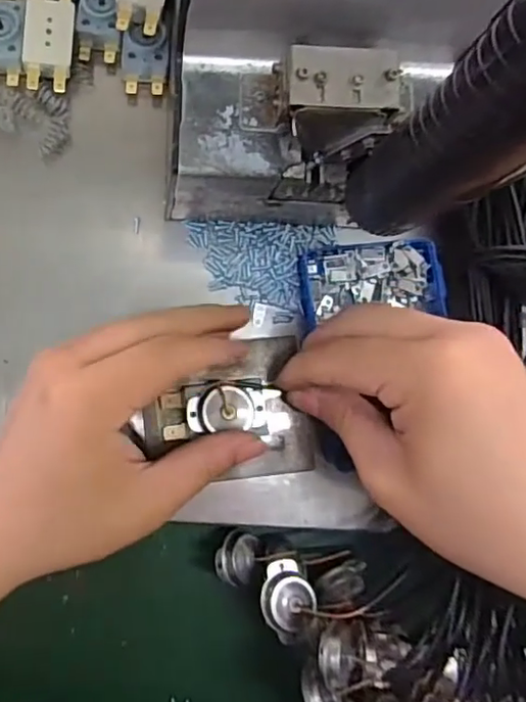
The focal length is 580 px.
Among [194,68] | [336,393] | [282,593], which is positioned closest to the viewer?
[194,68]

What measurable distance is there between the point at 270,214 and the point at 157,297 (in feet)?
0.253

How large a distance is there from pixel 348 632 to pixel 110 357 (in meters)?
0.165

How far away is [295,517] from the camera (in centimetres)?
32.3

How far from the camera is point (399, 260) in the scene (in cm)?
32.7

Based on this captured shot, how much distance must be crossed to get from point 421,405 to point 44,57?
0.839 ft

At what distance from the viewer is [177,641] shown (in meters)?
0.327

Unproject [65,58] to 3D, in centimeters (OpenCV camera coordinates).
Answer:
(-10.8, -16.2, 28.9)

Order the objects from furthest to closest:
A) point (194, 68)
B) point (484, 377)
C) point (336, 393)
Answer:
point (336, 393), point (194, 68), point (484, 377)

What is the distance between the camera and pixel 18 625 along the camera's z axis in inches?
12.20

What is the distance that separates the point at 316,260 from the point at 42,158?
0.162 m

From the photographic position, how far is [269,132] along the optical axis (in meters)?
0.244

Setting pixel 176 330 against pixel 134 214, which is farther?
pixel 134 214

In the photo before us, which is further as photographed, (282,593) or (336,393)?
(282,593)

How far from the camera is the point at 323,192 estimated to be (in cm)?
26.7

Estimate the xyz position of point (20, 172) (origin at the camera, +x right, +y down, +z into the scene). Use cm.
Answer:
(-13.6, -10.1, 29.9)

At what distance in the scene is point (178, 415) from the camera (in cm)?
28.1

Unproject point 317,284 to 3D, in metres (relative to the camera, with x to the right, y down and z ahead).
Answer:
(0.027, -0.038, 0.321)

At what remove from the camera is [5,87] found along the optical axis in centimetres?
29.3

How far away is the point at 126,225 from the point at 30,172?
2.50 inches

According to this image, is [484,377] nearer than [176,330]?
Yes

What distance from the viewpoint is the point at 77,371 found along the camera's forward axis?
0.747 feet

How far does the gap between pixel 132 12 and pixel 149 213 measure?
0.108 metres
